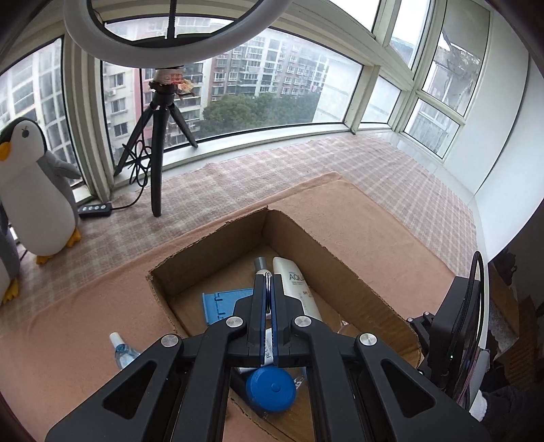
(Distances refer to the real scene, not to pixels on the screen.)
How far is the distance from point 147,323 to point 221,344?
0.595 feet

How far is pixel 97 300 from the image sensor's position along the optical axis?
18.0 cm

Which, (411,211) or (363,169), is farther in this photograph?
(363,169)

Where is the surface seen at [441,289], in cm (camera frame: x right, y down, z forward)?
(34.0, 12.4, 29.1)

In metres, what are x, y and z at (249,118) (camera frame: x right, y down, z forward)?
(-0.048, -0.270, 0.478)

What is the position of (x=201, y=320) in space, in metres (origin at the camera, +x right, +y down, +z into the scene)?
(-0.070, 0.100, 0.198)

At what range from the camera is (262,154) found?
477mm

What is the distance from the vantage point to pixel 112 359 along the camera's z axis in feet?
0.465

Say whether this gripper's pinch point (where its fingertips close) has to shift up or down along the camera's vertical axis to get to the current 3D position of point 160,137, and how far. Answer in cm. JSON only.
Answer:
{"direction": "up", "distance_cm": 15.7}

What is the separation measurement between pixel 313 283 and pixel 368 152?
0.620 m

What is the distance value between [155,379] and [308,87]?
690mm

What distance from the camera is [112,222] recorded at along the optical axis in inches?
10.36

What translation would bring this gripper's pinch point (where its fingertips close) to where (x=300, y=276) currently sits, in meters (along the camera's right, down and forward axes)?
(0.038, 0.023, 0.102)

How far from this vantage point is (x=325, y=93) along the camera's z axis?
59.2cm

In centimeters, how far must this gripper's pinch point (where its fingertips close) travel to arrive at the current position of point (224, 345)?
7.0

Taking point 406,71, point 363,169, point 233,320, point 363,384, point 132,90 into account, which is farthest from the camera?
point 406,71

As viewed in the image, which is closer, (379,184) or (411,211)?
(411,211)

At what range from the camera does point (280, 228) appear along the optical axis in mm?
255

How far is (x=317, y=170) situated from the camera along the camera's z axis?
47.4 centimetres

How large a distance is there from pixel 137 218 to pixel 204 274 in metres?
0.154

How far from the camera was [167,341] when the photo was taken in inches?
2.43

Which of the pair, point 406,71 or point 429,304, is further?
point 406,71

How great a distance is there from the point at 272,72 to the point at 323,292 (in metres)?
0.496

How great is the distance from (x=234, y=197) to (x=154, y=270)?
21.0 cm

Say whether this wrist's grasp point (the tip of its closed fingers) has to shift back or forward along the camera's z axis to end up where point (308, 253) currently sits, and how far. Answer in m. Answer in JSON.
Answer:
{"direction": "forward", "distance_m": 0.110}

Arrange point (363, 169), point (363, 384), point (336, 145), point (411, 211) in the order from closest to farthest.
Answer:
point (363, 384)
point (411, 211)
point (363, 169)
point (336, 145)

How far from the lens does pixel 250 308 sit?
0.089 meters
